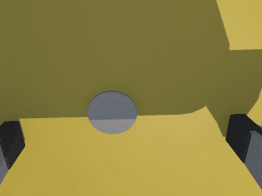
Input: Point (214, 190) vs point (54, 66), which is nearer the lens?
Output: Point (54, 66) sits closer.
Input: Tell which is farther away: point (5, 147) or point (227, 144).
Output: The more distant is point (227, 144).
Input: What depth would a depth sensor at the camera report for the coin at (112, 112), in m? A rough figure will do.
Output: It's about 0.11 metres away.
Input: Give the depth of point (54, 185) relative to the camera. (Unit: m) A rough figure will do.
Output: About 0.14 metres.
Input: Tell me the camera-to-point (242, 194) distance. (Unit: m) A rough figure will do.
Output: Close to 0.15 metres.
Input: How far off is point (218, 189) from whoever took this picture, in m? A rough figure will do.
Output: Roughly 0.14 metres from the viewpoint.
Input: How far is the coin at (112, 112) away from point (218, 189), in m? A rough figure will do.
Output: I'd say 0.09 metres.
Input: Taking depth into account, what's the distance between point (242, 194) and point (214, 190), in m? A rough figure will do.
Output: approx 0.02 metres
